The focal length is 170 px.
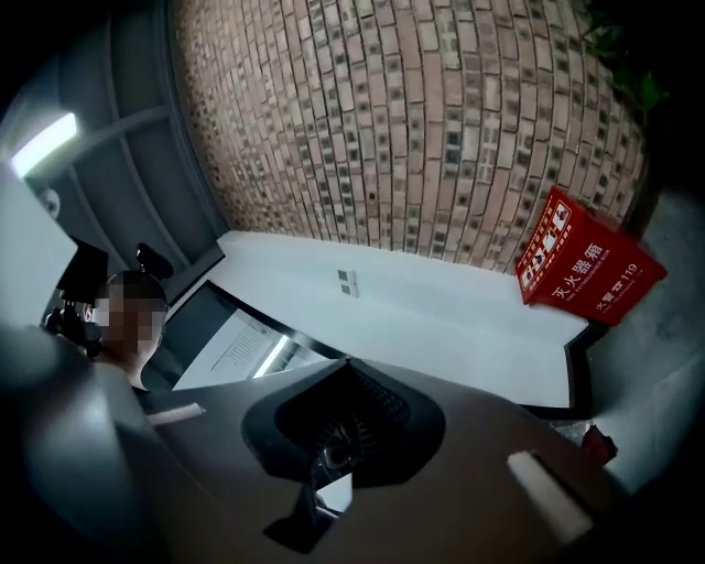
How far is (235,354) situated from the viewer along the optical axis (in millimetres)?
1655

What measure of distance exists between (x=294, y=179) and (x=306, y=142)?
209 mm

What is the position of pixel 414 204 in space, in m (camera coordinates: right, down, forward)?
(0.257, -0.297, 0.619)

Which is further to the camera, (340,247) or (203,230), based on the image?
(203,230)

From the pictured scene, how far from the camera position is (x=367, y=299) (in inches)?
34.45

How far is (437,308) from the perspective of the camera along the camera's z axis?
2.279 feet

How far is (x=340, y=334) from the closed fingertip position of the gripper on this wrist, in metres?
0.680

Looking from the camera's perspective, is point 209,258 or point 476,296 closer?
point 476,296

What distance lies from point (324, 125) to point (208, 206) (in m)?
1.470

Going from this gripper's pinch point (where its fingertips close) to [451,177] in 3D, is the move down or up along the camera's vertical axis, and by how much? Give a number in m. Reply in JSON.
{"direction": "up", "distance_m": 0.407}

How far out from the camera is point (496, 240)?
0.540m

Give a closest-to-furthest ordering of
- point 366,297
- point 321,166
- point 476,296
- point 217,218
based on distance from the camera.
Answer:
point 476,296 → point 321,166 → point 366,297 → point 217,218

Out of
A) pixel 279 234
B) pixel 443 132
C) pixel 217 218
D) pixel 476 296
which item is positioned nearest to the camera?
pixel 443 132

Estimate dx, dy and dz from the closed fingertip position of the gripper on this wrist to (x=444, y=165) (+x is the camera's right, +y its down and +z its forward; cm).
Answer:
(33.2, -44.3, 36.4)

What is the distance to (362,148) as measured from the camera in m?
0.550

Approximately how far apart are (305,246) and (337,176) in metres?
0.458

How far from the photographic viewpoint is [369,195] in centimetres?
68.1

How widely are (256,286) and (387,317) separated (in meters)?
0.908

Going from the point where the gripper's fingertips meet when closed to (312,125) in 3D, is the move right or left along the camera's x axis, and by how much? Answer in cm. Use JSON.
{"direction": "left", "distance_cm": 15.9}

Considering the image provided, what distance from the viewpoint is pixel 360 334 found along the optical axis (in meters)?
0.739

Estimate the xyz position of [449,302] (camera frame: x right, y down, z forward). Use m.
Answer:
(0.418, 0.106, 0.640)

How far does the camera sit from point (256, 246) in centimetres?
112.1

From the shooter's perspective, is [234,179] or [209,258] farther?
[209,258]

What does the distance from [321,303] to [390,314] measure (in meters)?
0.377

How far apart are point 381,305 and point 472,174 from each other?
68.8cm

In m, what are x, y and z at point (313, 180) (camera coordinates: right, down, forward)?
(-0.188, -0.481, 0.740)

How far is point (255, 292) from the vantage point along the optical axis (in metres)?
1.037
